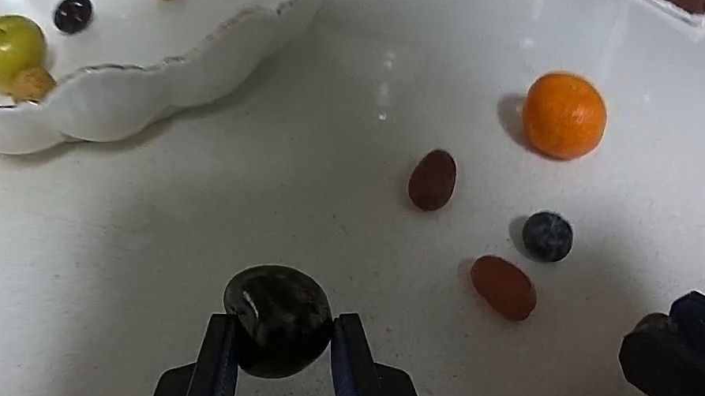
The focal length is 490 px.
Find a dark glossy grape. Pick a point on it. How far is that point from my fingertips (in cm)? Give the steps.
Where the fingertips would meet: at (283, 330), depth: about 13.1 cm
Dark glossy grape: at (278, 320), depth: about 11.4 cm
Forward = object depth - fingertip depth = 11.4 - 13.1 = -1.7 cm
Right of the fingertips: about -0.1 cm
Down from the fingertips: about -0.7 cm
Straight-line distance = sqrt(forward^2 + right^2 + down^2) = sqrt((-1.7)^2 + (-0.1)^2 + (-0.7)^2) = 1.8 cm
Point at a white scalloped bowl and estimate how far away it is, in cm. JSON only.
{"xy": [163, 99], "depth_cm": 20.1}
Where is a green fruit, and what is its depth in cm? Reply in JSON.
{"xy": [9, 50], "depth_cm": 23.7}
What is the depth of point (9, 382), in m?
0.16
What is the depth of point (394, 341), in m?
0.17
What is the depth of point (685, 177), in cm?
20.7
